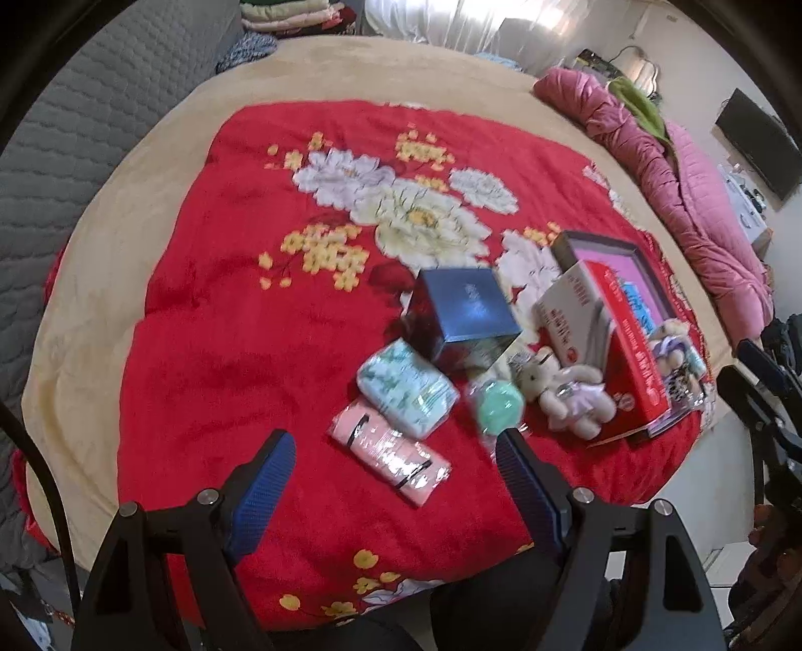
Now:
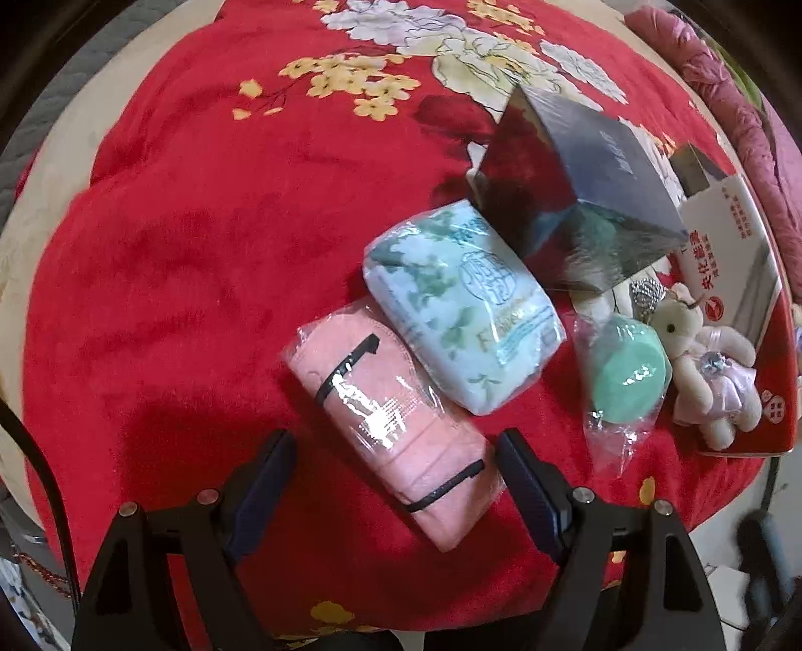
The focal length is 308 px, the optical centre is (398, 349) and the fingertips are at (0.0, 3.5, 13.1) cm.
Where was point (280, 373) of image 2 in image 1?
[327, 437]
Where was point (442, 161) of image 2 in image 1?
[387, 310]
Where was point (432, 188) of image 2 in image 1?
[383, 330]
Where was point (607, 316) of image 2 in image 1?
[486, 381]
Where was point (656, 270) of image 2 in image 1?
[527, 343]
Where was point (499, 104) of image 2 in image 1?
[417, 261]
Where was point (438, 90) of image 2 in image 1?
[380, 258]
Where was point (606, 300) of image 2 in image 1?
[490, 371]
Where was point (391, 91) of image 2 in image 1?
[353, 265]
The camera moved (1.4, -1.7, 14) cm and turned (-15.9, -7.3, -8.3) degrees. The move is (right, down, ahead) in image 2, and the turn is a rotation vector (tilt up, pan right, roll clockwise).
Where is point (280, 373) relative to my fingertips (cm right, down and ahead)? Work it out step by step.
Same point in image 1: (327, 437)
Lens distortion: small
With the camera's turn undone = (327, 437) rotated by (15.9, 7.3, 8.3) degrees = (364, 341)
Parallax in x = 364 − 280 = 84 px
Pixels from centre = 364 − 398 = -34 px
Depth = (focal length × move right − pixels from centre × move ahead) / parallax = (308 × 1.4 − (-34) × 14) / 84 = (431.2 − (-476)) / 84 = 907.2 / 84 = 10.8 cm
Right of the camera ≈ -4.3 cm
Down from the camera ≈ 0.9 cm
From the fingertips = (right, down, depth) − fingertips = (-4.3, 0.9, 10.8) − (0.0, 3.5, 13.1) = (-4.3, -2.6, -2.3) cm
Would closing now pinch that exact spot? no
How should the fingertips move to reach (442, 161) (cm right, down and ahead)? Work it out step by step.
Same point in image 1: (387, 310)
Lens distortion: too large to triangulate
Depth ≈ 14.2 cm
Right of the camera ≈ 2.4 cm
Down from the camera ≈ -10.1 cm
From the fingertips = (right, down, depth) − fingertips = (2.4, -10.1, 14.2) − (0.0, 3.5, 13.1) = (2.4, -13.6, 1.1) cm
Would closing now pinch that exact spot? no
